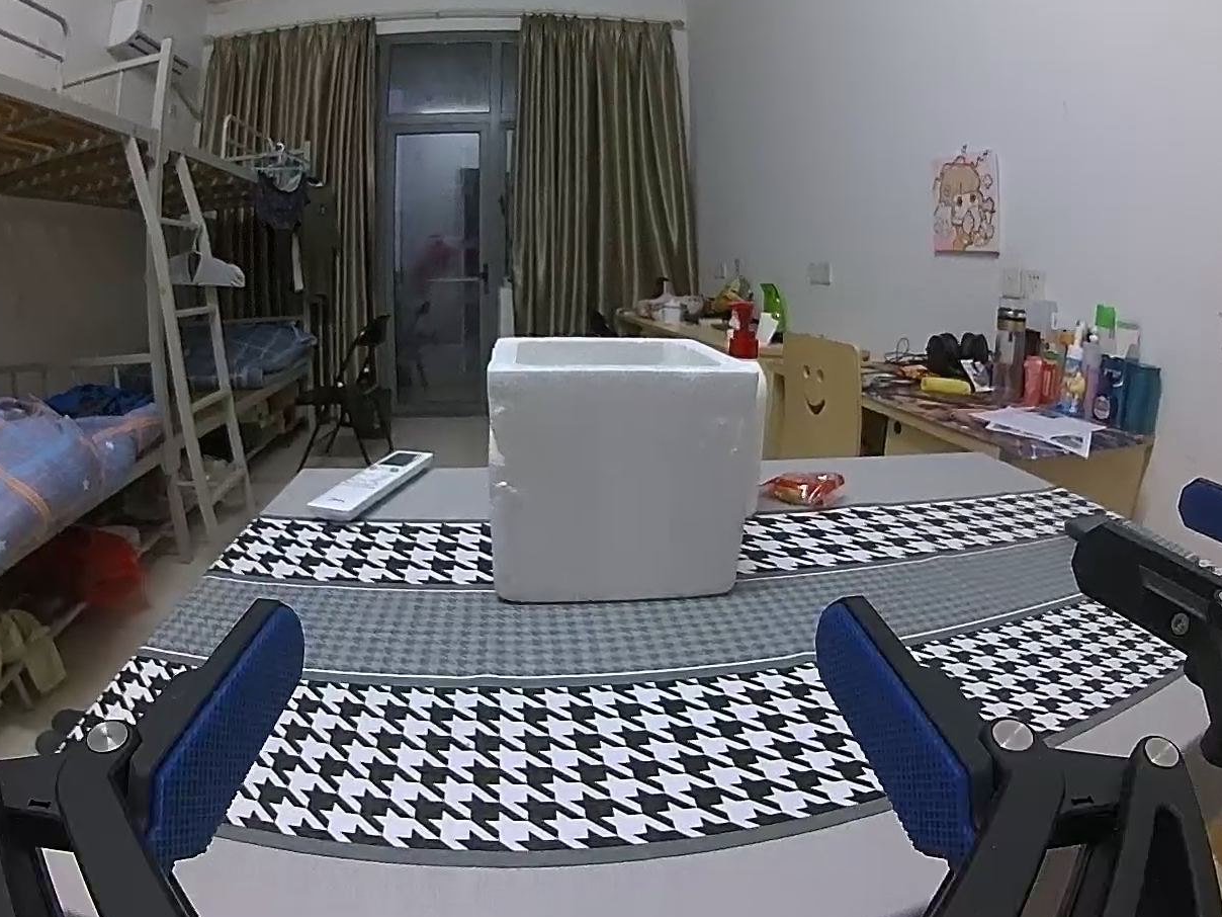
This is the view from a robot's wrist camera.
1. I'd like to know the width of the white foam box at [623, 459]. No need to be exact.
18cm
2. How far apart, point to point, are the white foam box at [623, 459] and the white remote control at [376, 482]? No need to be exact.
30cm
